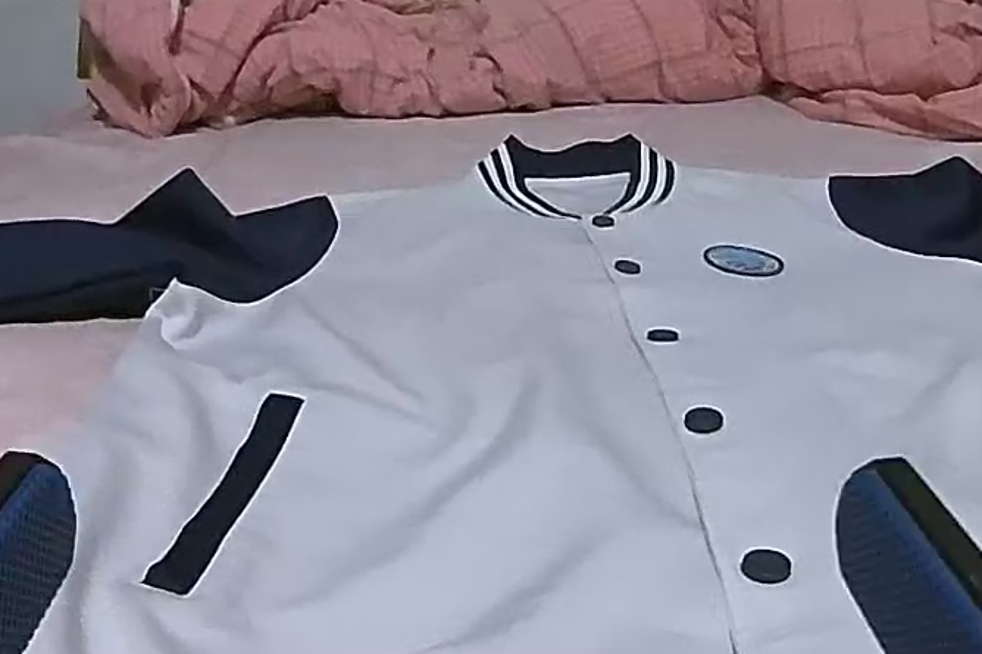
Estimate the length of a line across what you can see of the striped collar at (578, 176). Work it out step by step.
True size ≈ 17.3 cm
Endpoints: (481, 178), (674, 176)
Size in the image = √((674 - 481)² + (178 - 176)²) = 193 px
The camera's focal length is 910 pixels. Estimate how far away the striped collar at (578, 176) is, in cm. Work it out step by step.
Depth = focal length · true size / size in the image = 910 · 17.3 / 193 = 81.6 cm
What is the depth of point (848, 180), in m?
0.76
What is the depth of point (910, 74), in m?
1.02
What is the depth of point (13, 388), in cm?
43.8
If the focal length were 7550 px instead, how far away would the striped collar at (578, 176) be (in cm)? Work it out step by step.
Depth = focal length · true size / size in the image = 7550 · 17.3 / 193 = 676.8 cm
